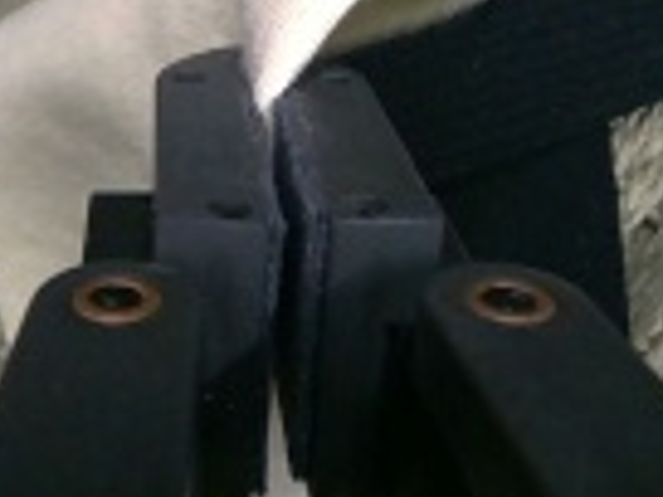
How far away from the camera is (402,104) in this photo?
190 millimetres

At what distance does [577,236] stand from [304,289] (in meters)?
0.120

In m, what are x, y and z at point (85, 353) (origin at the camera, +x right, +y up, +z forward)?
(-0.017, -0.007, 0.071)

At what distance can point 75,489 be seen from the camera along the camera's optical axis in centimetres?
5.9

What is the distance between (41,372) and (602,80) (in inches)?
6.01

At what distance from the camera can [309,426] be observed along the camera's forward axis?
0.091 meters

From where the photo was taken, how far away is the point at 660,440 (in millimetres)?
68

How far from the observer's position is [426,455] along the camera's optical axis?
86 millimetres

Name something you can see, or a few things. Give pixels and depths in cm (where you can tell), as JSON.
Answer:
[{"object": "cream-coloured knit sock", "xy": [197, 17]}, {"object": "black cloth", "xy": [558, 80], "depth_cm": 19.7}]

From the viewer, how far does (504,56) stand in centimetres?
19.5

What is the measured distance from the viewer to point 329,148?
0.320ft

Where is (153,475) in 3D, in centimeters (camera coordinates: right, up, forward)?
(-1.0, -1.3, 6.1)

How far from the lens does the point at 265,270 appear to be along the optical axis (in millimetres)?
86

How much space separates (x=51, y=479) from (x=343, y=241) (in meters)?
0.034
